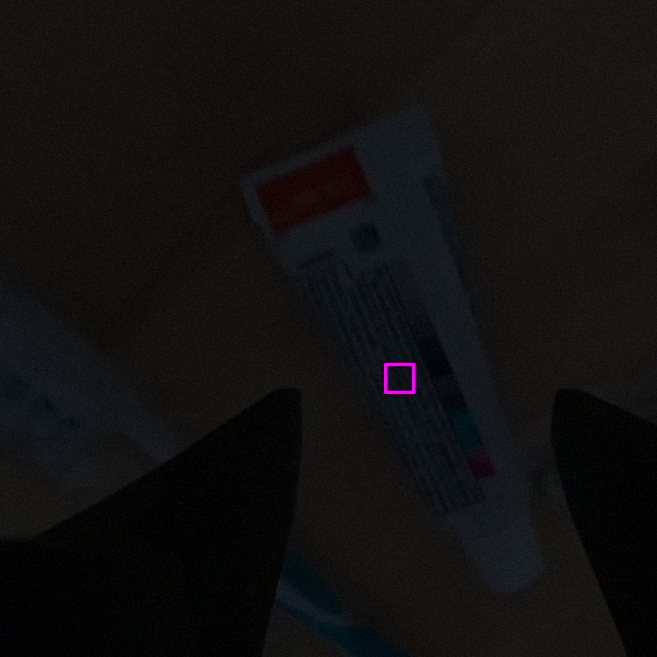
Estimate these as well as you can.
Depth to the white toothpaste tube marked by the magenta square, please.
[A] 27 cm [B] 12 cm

[B] 12 cm

